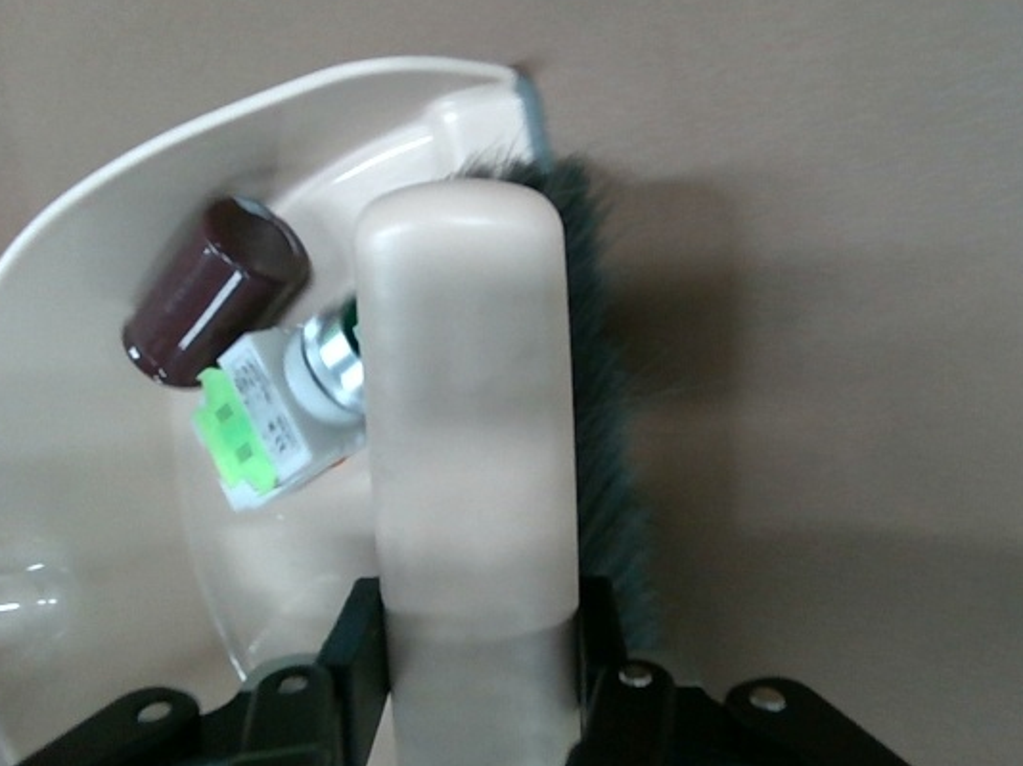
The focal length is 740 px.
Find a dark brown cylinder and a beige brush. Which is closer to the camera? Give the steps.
Dark brown cylinder: at (211, 292), depth ~ 18.6 cm
Beige brush: at (470, 380), depth ~ 13.0 cm
Depths: 13.0 < 18.6
Closer to the camera: beige brush
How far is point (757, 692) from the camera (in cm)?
10.9
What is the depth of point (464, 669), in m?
0.136
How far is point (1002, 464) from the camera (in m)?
0.138
